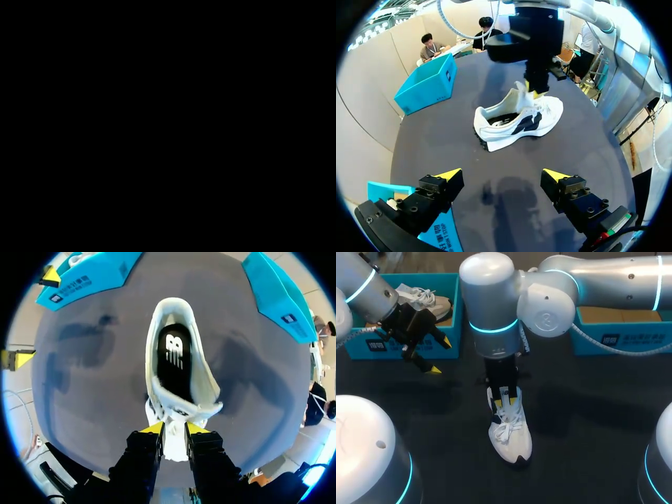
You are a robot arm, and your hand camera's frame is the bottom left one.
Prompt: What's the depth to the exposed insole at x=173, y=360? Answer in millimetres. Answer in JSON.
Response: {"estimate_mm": 182}

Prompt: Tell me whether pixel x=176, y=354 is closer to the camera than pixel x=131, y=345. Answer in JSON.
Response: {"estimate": true}

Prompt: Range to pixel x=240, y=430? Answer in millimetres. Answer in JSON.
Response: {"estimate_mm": 256}

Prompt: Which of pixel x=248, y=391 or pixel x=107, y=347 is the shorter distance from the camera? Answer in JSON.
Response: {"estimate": "pixel x=107, y=347"}

